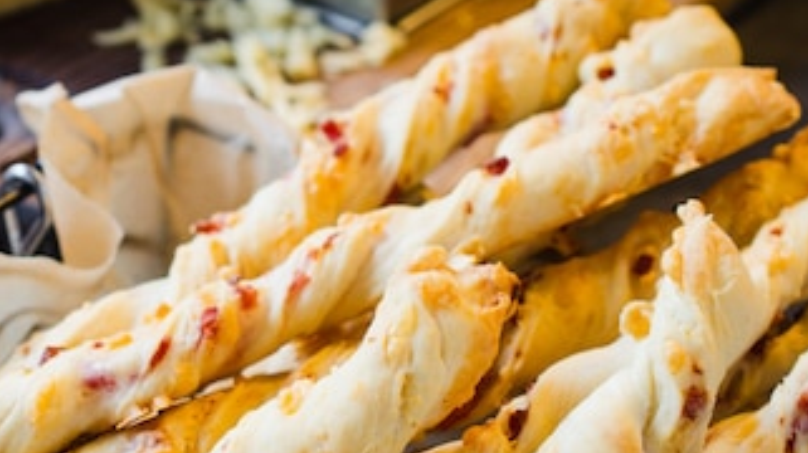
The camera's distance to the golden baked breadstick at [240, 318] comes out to 56.8 centimetres.
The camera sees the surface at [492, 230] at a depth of 59.0 centimetres.
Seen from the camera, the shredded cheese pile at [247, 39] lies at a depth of 77.5 centimetres.
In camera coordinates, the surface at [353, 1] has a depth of 79.0 centimetres.
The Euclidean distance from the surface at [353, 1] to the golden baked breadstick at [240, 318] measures 24.2 centimetres.
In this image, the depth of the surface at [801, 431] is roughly 56.4 centimetres.
